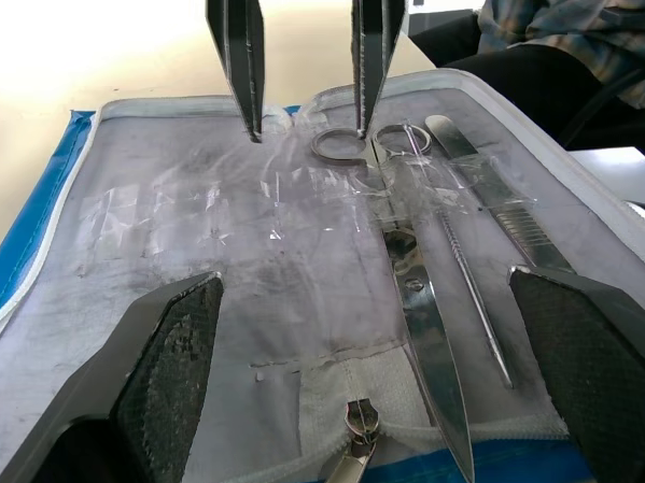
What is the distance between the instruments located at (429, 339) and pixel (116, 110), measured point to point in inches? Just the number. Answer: 6.7
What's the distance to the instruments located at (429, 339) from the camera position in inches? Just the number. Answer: 3.7
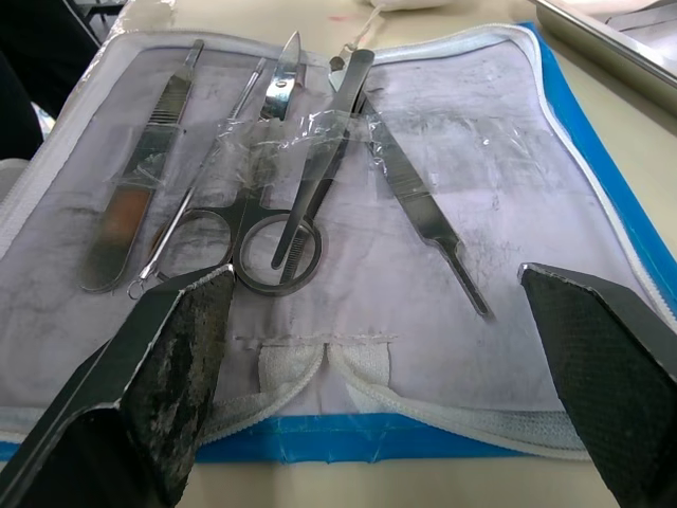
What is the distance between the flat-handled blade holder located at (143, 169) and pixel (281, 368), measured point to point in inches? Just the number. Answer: 3.0
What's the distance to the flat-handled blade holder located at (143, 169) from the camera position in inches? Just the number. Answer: 4.9
